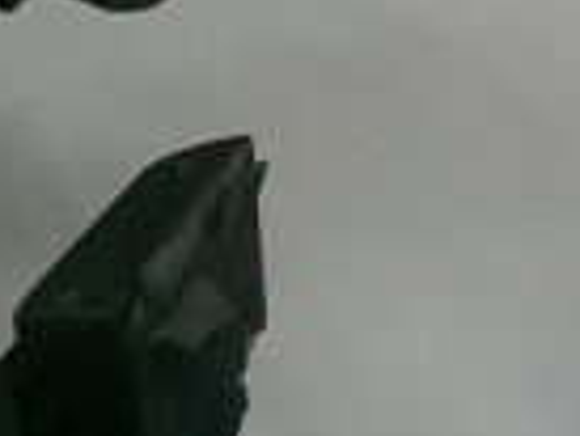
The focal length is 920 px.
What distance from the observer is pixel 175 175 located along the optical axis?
0.304 ft

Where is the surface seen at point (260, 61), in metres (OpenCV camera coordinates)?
(-0.010, -0.060, 0.355)

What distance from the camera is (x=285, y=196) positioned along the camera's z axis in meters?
0.303

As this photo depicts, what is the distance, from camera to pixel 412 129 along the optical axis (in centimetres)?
30.3

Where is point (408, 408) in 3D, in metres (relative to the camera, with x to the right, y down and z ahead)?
(0.031, 0.049, 0.237)

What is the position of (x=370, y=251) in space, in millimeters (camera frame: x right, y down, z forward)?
(25, 10, 275)

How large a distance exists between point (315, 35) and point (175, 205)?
0.909 ft

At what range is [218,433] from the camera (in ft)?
0.277

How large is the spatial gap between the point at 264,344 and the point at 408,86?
10.6cm

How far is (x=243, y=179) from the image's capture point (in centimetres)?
9.5

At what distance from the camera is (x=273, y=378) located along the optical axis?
25.9 centimetres

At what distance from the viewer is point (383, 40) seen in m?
0.338

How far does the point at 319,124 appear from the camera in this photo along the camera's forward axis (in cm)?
31.9

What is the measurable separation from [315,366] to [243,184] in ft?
0.549

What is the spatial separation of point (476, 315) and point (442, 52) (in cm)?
11.3

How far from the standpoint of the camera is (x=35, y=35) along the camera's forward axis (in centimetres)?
41.8
